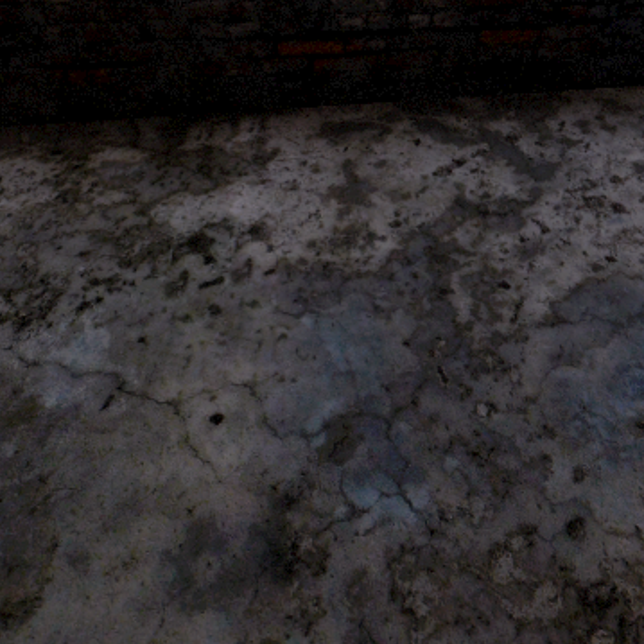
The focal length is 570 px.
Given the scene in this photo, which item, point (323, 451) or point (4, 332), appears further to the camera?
point (4, 332)

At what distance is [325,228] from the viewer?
2411mm

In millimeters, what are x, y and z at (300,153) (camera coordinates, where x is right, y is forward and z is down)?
(-97, 2655, -812)

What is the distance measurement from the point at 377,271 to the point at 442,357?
44 cm

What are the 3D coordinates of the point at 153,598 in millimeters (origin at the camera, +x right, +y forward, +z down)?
(-451, 1753, 737)

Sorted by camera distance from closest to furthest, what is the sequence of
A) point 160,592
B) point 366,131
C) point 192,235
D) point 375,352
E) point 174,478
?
1. point 160,592
2. point 174,478
3. point 375,352
4. point 192,235
5. point 366,131

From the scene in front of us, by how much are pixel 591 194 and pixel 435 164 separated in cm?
72

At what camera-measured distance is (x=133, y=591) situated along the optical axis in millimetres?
1765

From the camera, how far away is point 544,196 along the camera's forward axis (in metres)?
2.47

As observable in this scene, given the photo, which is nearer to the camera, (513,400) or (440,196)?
(513,400)

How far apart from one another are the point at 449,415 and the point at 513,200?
42.2 inches

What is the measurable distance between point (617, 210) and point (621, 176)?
0.76 ft

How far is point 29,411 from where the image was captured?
2050 mm

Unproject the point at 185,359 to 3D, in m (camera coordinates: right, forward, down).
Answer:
(-0.47, 2.12, 0.11)

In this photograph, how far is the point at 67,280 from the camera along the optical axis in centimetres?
232

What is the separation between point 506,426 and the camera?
1.94 metres

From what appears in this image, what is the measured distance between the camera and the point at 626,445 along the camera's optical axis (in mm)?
1891

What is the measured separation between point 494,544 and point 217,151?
1.99 meters

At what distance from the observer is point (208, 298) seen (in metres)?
2.25

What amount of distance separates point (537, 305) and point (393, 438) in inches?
30.5

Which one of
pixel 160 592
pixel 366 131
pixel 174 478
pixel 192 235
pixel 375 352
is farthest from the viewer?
pixel 366 131

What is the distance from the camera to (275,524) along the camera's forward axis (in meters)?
1.83

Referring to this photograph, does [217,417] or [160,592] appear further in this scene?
[217,417]
